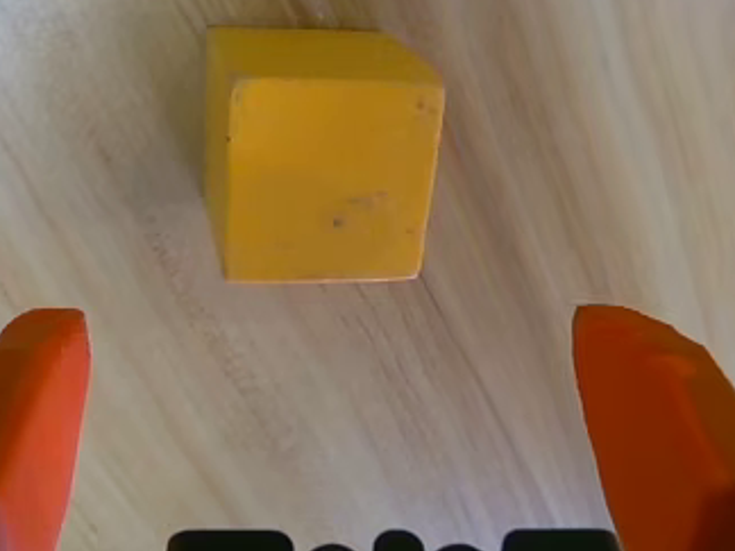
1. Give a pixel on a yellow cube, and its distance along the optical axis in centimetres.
x=320, y=155, 16.2 cm
